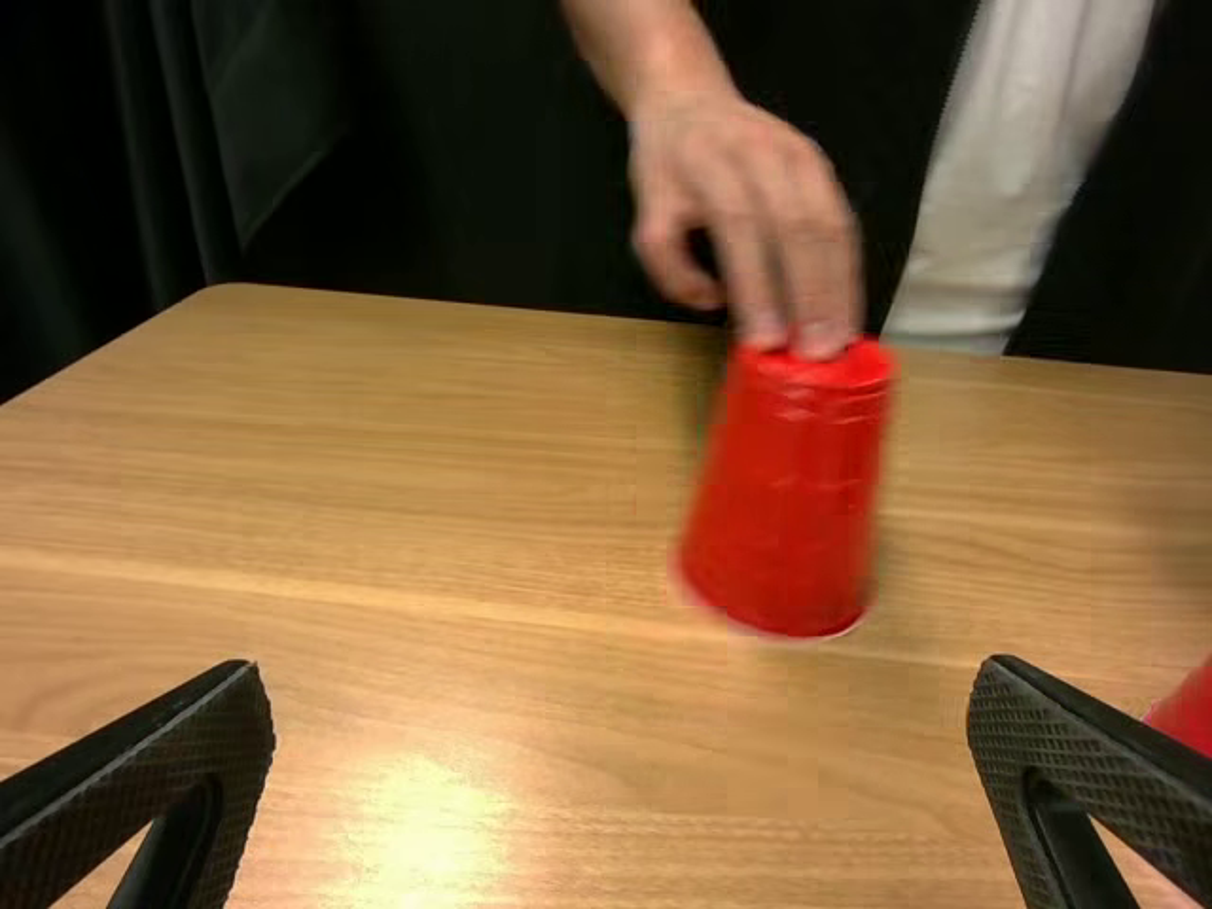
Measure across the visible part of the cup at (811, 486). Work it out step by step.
Real size ≈ 6.9 cm
Opposite edges: (703, 474), (874, 493)
Size in pixels = √((874 − 703)² + (493 − 474)²) = 172 px
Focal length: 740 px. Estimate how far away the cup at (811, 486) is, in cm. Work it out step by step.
Depth = focal length × real size ÷ size in pixels = 740 × 6.9 ÷ 172 = 29.7 cm
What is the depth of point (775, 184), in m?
0.292
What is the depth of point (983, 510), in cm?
40.7
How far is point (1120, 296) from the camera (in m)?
0.611
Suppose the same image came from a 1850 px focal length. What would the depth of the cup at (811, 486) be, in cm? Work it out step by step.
Depth = focal length × real size ÷ size in pixels = 1850 × 6.9 ÷ 172 = 74.2 cm
